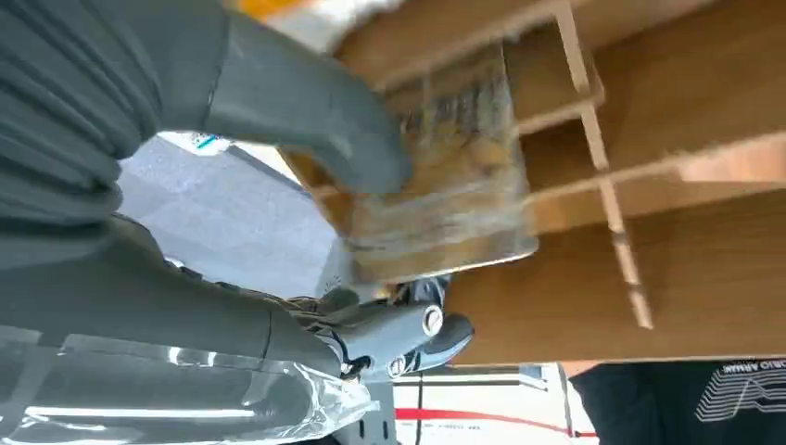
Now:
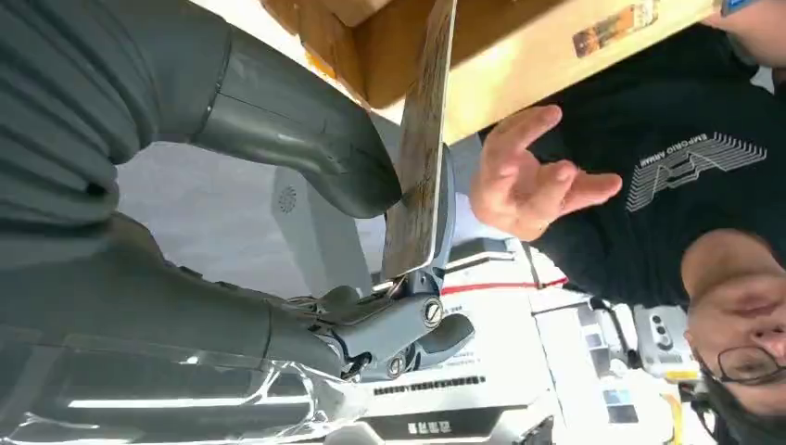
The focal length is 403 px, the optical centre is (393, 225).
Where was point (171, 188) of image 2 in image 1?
[230, 238]
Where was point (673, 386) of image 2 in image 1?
out of view
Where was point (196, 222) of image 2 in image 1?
[242, 273]
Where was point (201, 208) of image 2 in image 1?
[251, 261]
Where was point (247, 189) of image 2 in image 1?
[298, 256]
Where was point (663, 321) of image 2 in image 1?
out of view
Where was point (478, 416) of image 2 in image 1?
out of view
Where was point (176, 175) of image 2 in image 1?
[238, 228]
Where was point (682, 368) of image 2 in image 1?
out of view
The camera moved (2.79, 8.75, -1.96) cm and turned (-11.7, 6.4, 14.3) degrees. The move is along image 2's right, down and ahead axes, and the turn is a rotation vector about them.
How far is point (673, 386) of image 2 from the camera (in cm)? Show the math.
Match in image 1: out of view, so can't triangulate
Depth by eye ≈ 160.6 cm
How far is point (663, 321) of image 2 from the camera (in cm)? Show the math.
Match in image 1: out of view, so can't triangulate
Depth by eye ≈ 158.0 cm
